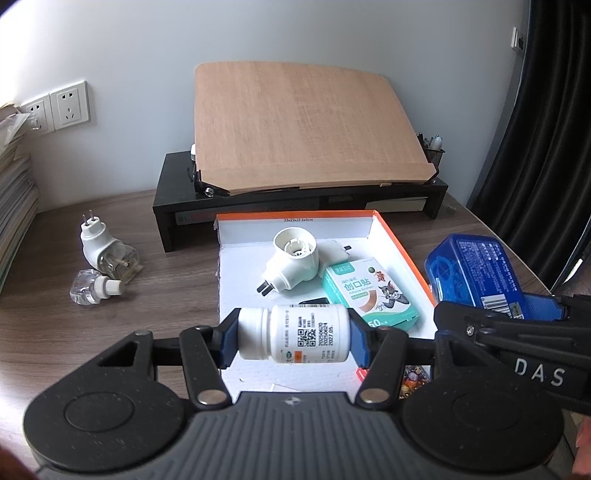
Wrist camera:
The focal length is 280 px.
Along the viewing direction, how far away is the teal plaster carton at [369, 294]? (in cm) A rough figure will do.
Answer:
29
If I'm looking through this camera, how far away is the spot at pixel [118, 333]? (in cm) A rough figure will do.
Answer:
26
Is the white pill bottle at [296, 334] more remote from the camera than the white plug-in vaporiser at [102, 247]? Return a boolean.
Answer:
false
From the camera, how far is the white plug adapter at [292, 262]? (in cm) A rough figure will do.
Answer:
30
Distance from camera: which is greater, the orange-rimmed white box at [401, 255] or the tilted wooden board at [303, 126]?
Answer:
tilted wooden board
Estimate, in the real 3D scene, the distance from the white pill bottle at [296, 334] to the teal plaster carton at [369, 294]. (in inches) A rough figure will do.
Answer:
7
